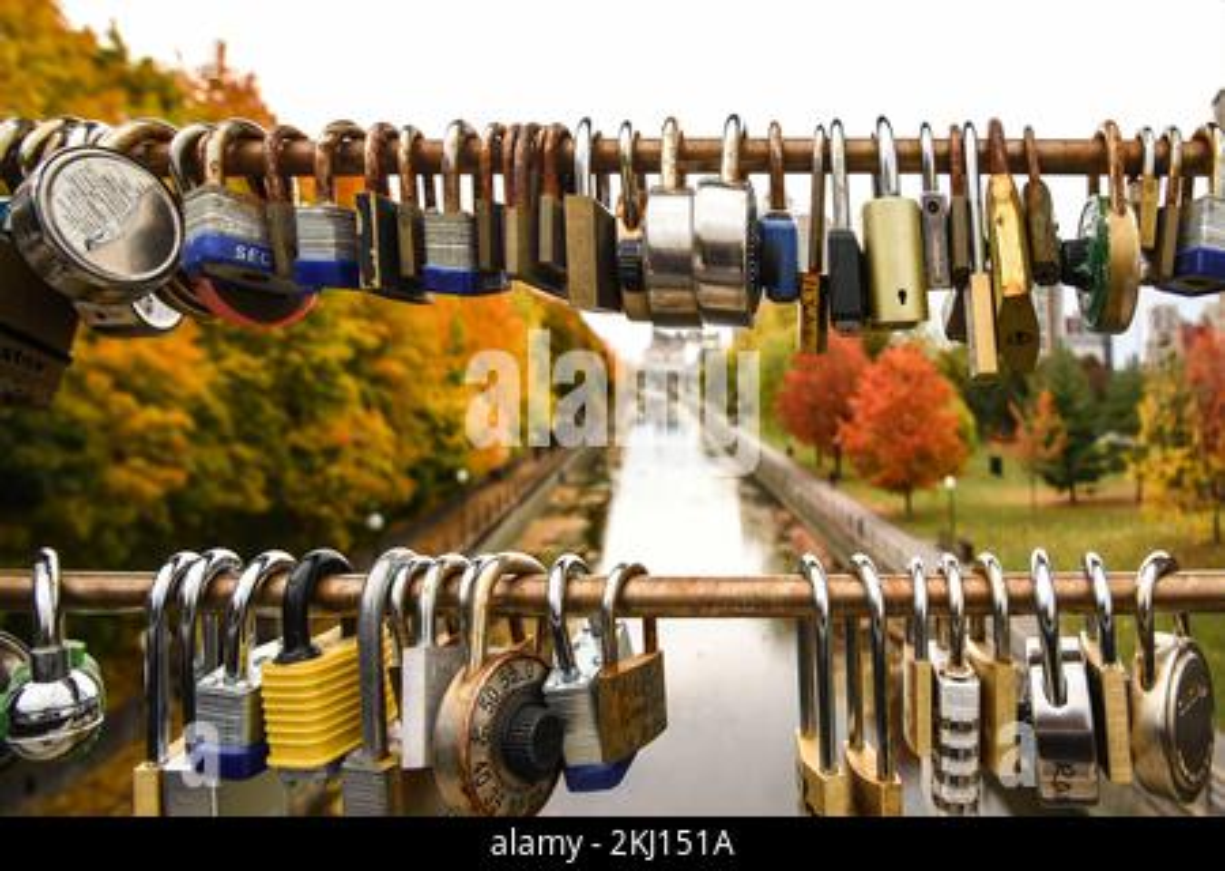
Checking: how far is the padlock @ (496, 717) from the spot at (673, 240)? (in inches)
6.3
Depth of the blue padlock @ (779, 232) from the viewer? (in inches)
14.6
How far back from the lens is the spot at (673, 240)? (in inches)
14.0
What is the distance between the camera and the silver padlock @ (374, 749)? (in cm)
34.4
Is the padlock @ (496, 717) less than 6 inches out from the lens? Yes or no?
No
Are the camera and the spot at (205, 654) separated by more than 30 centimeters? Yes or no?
Yes
